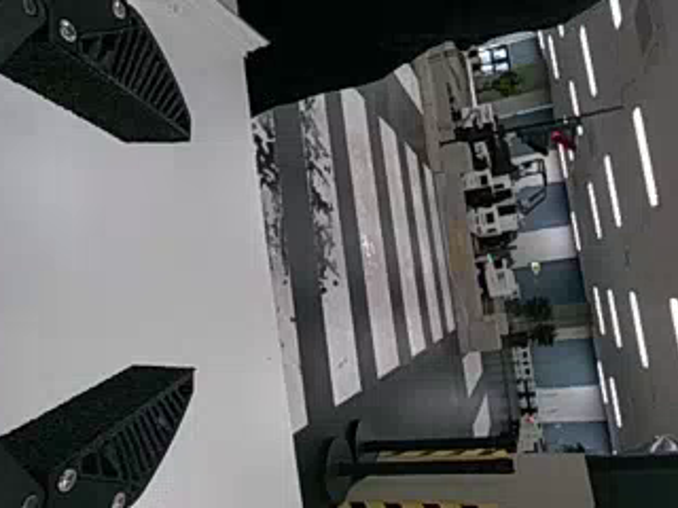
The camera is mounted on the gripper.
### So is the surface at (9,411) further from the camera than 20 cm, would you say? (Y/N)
Y

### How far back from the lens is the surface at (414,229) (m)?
roughly 4.898 m

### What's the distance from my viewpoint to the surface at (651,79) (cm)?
roughly 488.8 cm

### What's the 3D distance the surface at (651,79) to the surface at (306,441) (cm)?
roughly 532.3 cm

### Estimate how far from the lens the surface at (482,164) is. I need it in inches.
roughly 353.2 in

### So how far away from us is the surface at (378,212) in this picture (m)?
roughly 3.789 m

